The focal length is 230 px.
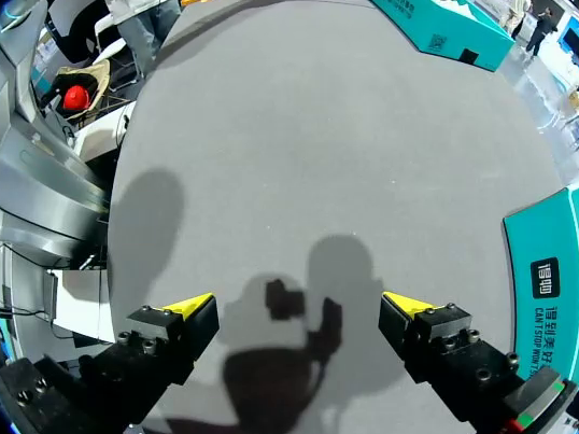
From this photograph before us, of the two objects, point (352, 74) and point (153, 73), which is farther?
point (153, 73)

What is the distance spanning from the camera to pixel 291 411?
0.199m

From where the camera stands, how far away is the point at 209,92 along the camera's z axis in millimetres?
332

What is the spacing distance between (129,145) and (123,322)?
0.287 metres

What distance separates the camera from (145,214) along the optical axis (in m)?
0.276

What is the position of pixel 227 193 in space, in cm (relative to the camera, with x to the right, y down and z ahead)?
(-7.8, -3.0, 27.7)

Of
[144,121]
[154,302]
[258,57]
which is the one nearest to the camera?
[154,302]

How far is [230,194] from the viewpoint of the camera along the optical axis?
277 millimetres

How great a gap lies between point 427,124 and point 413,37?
285mm

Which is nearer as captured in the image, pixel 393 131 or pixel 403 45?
pixel 393 131

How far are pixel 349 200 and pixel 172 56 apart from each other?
0.508 metres

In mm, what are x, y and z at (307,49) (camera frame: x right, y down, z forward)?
(32, -325, 354)

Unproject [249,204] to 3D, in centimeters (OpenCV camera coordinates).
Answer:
(-4.9, -1.6, 27.2)

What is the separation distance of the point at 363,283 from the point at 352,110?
0.243 meters

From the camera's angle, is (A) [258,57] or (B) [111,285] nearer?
(B) [111,285]

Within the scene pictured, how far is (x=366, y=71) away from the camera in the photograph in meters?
0.330

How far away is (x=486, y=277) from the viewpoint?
225 mm

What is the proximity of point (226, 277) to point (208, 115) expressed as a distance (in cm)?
24.3

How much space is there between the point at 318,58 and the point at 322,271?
365 millimetres

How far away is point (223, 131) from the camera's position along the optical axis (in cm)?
30.5

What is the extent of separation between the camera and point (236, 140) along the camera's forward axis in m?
0.299

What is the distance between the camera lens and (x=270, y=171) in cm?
28.3

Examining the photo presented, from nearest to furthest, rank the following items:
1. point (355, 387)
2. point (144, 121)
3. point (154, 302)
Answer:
1. point (355, 387)
2. point (154, 302)
3. point (144, 121)
